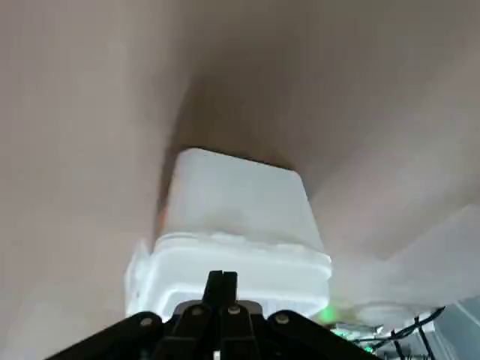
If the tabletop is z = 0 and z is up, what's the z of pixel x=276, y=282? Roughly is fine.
approximately 13 centimetres
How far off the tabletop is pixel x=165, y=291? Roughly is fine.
approximately 14 centimetres
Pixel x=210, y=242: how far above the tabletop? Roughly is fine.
approximately 11 centimetres
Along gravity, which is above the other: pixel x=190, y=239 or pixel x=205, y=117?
pixel x=190, y=239
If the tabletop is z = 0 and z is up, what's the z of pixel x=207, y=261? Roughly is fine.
approximately 12 centimetres
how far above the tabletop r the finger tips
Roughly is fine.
approximately 15 centimetres
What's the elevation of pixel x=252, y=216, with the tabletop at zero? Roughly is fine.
approximately 8 centimetres
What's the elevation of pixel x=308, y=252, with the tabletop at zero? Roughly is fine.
approximately 10 centimetres
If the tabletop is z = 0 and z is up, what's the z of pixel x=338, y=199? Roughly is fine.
approximately 0 centimetres
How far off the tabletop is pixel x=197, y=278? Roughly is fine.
approximately 13 centimetres
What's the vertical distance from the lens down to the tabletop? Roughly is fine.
approximately 21 centimetres
